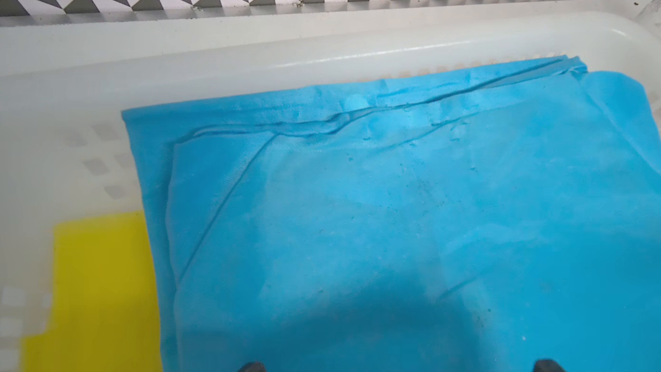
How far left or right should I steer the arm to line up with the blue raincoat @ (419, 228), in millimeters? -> Should be 21 mm right.
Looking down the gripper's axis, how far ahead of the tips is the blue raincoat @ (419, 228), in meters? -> Looks like 0.053 m.
